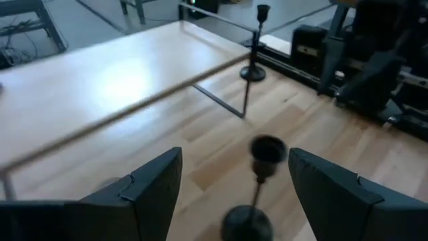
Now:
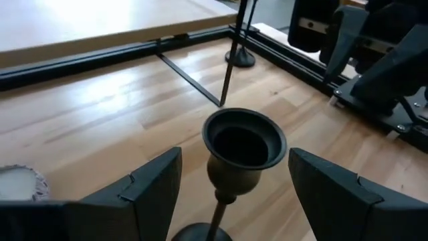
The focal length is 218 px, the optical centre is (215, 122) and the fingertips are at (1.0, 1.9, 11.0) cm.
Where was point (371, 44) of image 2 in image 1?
[351, 63]
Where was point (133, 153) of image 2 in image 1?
[184, 162]
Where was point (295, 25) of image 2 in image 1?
[295, 51]
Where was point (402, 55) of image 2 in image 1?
[367, 73]
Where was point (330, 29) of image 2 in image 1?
[320, 53]
